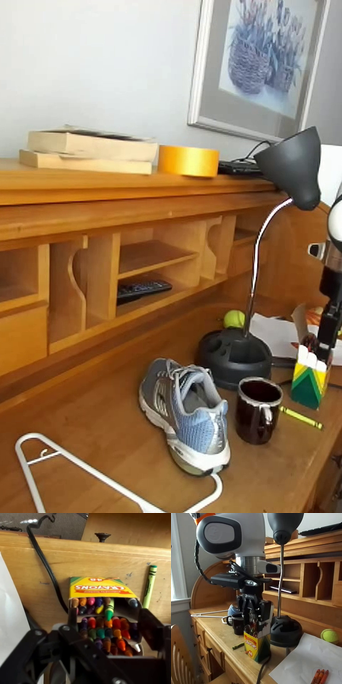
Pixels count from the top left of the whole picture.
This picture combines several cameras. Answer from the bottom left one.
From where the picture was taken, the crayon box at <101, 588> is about 20.9cm away.
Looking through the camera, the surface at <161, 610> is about 29.2cm away.
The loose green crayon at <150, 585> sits 26.7cm from the camera.
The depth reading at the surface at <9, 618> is 25.9cm.
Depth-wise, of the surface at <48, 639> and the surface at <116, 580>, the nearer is the surface at <48, 639>.
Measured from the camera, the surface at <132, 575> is 26.8cm away.
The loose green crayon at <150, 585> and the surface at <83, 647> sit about 20.4cm from each other.
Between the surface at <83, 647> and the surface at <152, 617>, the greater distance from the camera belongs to the surface at <152, 617>.
